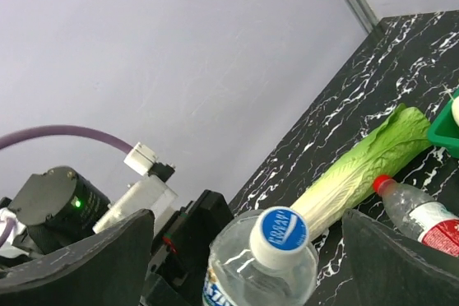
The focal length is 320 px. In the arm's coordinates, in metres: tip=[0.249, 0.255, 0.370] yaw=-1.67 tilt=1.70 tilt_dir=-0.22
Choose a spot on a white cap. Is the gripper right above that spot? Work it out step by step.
White cap: at (280, 231)
Spot straight below the gripper: (291, 251)
Offset right in the picture ~ -0.001 m
Offset up in the picture ~ 0.010 m
Picture right, in the arm's axes = (cos(yaw), sin(yaw)) = (cos(-1.67), sin(-1.67)) = (-0.099, -0.995)
Picture up, in the arm's axes = (-sin(yaw), cos(yaw)) = (0.995, -0.099)
Move = offset right * picture right + offset up * picture up = -0.001 * (-0.099, -0.995) + 0.010 * (0.995, -0.099) = (0.010, 0.000) m
Goal = tip + move = (0.249, 0.255) + (0.010, 0.000) = (0.259, 0.255) m
Length of the move = sqrt(0.010**2 + 0.000**2) = 0.010 m
Lined up (within 0.02 m)? 0.010 < 0.02, so yes
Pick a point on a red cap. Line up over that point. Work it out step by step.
Red cap: at (382, 178)
Spot straight below the gripper: (291, 251)
Offset right in the picture ~ 0.016 m
Offset up in the picture ~ 0.278 m
Picture right, in the arm's axes = (cos(yaw), sin(yaw)) = (cos(-1.67), sin(-1.67)) = (-0.099, -0.995)
Picture up, in the arm's axes = (-sin(yaw), cos(yaw)) = (0.995, -0.099)
Move = offset right * picture right + offset up * picture up = 0.016 * (-0.099, -0.995) + 0.278 * (0.995, -0.099) = (0.275, -0.043) m
Goal = tip + move = (0.249, 0.255) + (0.275, -0.043) = (0.524, 0.212) m
Length of the move = sqrt(0.275**2 + (-0.043)**2) = 0.278 m
Lined up already (within 0.02 m)? 0.278 >= 0.02, so no
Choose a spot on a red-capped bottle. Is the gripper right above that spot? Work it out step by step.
Red-capped bottle: at (420, 218)
Spot straight below the gripper: (291, 251)
Offset right in the picture ~ 0.037 m
Offset up in the picture ~ 0.172 m
Picture right, in the arm's axes = (cos(yaw), sin(yaw)) = (cos(-1.67), sin(-1.67)) = (-0.099, -0.995)
Picture up, in the arm's axes = (-sin(yaw), cos(yaw)) = (0.995, -0.099)
Move = offset right * picture right + offset up * picture up = 0.037 * (-0.099, -0.995) + 0.172 * (0.995, -0.099) = (0.167, -0.054) m
Goal = tip + move = (0.249, 0.255) + (0.167, -0.054) = (0.416, 0.201) m
Length of the move = sqrt(0.167**2 + (-0.054)**2) = 0.176 m
Lined up (within 0.02 m)? 0.176 >= 0.02, so no
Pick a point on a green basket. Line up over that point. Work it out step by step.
Green basket: at (444, 132)
Spot straight below the gripper: (291, 251)
Offset right in the picture ~ 0.121 m
Offset up in the picture ~ 0.292 m
Picture right, in the arm's axes = (cos(yaw), sin(yaw)) = (cos(-1.67), sin(-1.67)) = (-0.099, -0.995)
Picture up, in the arm's axes = (-sin(yaw), cos(yaw)) = (0.995, -0.099)
Move = offset right * picture right + offset up * picture up = 0.121 * (-0.099, -0.995) + 0.292 * (0.995, -0.099) = (0.279, -0.149) m
Goal = tip + move = (0.249, 0.255) + (0.279, -0.149) = (0.528, 0.106) m
Length of the move = sqrt(0.279**2 + (-0.149)**2) = 0.316 m
Lined up already (within 0.02 m)? 0.316 >= 0.02, so no
